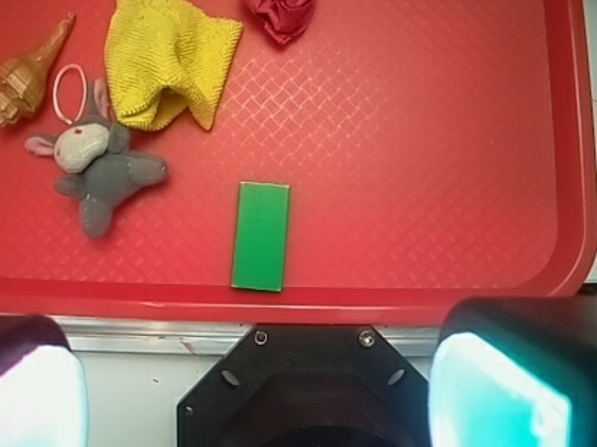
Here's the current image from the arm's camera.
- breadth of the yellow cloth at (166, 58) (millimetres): 75
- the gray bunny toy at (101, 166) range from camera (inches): 10.5
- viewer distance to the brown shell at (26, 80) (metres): 0.280
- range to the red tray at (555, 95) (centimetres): 28.9
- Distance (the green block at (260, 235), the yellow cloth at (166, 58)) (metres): 0.113
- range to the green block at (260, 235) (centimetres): 27.7
